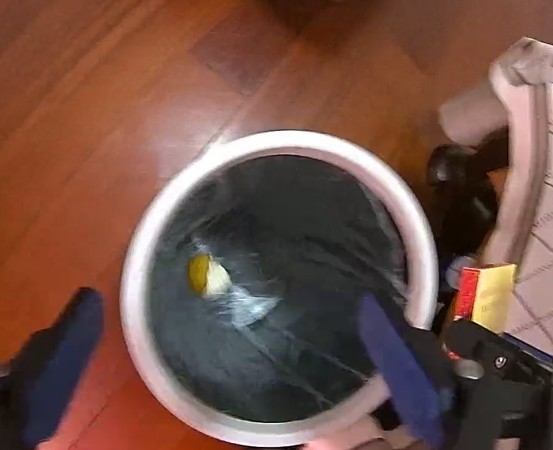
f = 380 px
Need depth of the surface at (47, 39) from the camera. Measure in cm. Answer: About 45.0 centimeters
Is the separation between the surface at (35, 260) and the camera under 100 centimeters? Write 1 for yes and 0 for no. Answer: 1
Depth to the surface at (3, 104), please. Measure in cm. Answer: About 42.9 centimeters
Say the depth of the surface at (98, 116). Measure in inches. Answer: About 18.7 inches
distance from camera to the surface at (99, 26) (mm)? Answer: About 477 millimeters
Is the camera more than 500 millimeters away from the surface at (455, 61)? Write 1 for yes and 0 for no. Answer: 1
